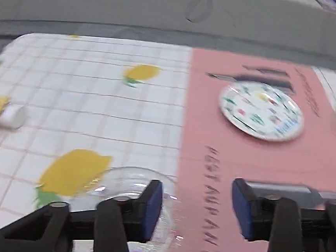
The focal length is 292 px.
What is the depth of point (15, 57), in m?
0.50
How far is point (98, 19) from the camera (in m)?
1.48
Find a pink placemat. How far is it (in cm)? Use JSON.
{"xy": [210, 137], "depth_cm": 42.2}
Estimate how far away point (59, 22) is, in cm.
148.2
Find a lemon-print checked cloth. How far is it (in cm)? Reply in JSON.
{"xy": [89, 106], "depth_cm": 43.3}
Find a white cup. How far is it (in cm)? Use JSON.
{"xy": [14, 116], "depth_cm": 35.8}
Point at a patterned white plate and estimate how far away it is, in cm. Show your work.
Location: (261, 112)
Edge pixels: (219, 96), (303, 125)
Size in the image = √((303 - 219)² + (125 - 96)²) = 89 px
Physical size ≈ 14.8 cm
Distance from the camera = focal length × physical size / size in the image = 292 × 14.8 / 89 = 48.6 cm
